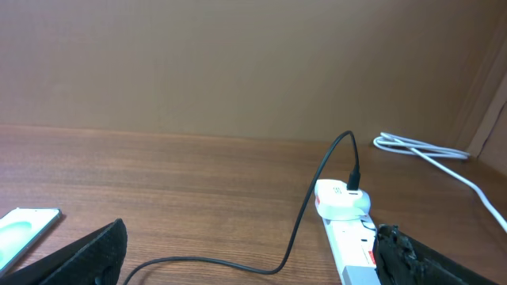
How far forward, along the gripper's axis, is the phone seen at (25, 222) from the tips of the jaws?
185 millimetres.
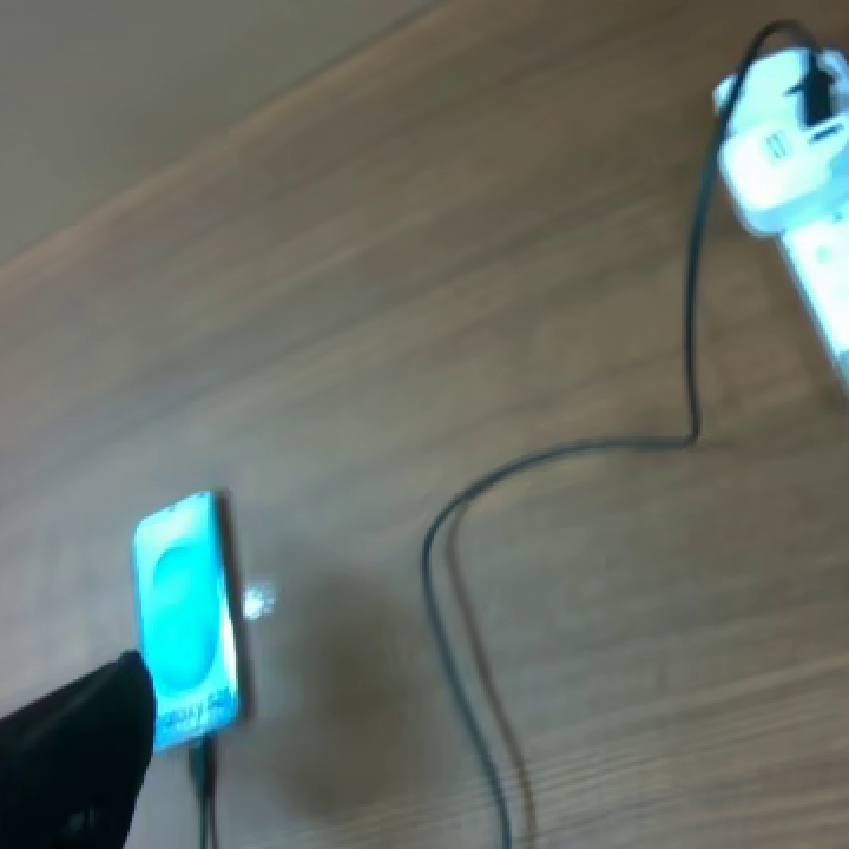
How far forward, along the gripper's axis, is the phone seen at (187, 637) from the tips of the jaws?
292 millimetres.
